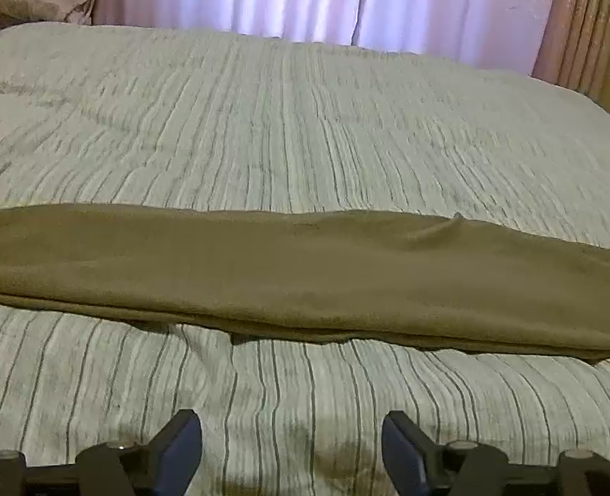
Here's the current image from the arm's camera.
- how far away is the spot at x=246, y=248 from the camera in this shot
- 17.2 inches
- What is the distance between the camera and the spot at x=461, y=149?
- 34.0 inches
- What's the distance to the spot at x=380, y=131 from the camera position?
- 34.2 inches
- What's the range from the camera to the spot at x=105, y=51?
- 43.0 inches
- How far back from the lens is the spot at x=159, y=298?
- 14.3 inches
